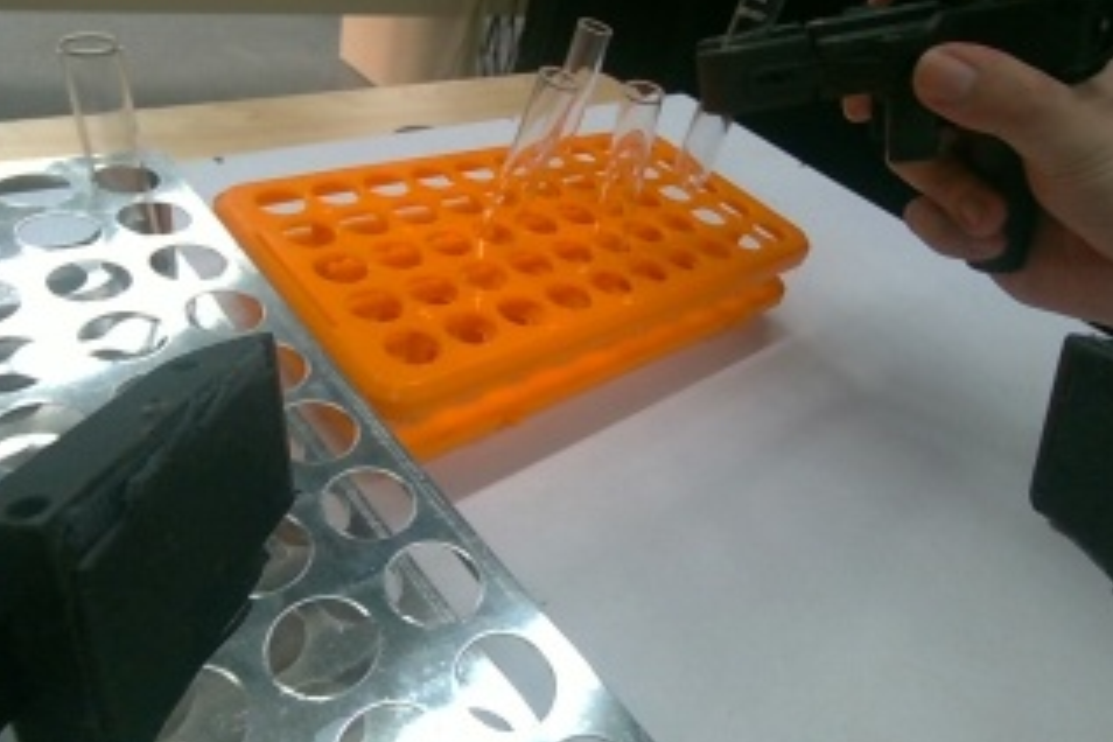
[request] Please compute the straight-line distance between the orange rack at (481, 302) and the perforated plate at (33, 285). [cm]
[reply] 12.7
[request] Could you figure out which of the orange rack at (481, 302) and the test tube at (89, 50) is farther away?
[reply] orange rack
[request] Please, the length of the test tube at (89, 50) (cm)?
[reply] 4.3
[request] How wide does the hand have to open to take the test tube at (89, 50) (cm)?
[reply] 1.6
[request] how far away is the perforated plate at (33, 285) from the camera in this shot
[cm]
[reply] 18.0
